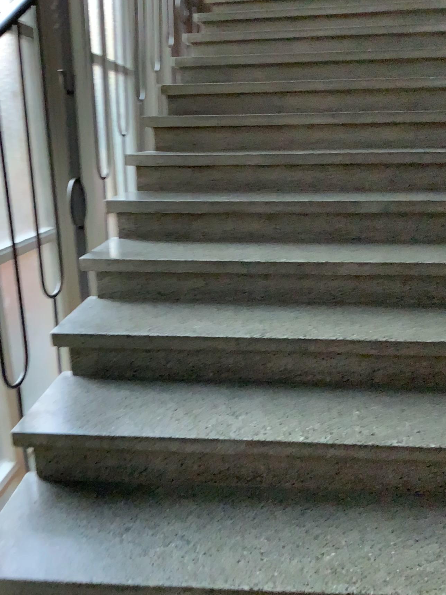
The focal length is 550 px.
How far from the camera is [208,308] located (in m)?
1.87

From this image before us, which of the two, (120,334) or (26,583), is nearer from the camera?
(26,583)

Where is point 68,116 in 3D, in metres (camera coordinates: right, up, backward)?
(-0.68, 0.79, -2.40)

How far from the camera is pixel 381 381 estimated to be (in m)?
1.64

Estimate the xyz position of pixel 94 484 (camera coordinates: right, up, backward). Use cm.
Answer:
(-34, -49, -144)

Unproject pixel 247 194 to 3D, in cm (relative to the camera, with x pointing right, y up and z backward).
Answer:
(10, 42, -223)

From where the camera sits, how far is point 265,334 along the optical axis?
1.66 m

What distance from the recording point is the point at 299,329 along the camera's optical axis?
1.70 metres

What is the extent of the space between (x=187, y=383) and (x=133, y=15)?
2067 mm

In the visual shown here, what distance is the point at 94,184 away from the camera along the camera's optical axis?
235cm

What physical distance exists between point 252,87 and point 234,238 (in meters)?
1.30

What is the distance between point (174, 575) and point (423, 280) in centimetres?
123

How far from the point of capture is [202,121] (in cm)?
278

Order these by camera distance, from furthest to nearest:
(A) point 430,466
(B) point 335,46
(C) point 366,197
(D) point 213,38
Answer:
(D) point 213,38
(B) point 335,46
(C) point 366,197
(A) point 430,466

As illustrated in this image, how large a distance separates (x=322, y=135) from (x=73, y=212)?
1186 millimetres

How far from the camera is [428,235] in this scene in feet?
6.68

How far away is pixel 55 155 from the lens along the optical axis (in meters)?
2.56

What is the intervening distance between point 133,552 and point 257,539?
282 millimetres

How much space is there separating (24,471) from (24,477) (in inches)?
1.5

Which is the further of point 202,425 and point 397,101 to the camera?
point 397,101

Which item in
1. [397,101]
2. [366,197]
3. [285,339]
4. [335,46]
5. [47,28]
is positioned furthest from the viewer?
[335,46]

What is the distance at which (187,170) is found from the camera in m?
2.40
